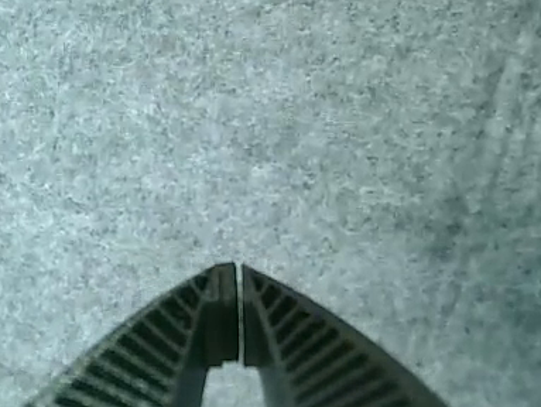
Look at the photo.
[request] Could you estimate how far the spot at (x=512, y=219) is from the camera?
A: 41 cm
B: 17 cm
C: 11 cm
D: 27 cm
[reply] B
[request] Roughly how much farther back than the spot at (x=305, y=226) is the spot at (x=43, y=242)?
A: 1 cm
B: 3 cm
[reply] B
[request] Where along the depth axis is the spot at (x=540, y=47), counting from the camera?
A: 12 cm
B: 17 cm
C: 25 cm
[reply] B
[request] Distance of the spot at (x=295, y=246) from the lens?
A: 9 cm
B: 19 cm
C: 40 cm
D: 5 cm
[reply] B
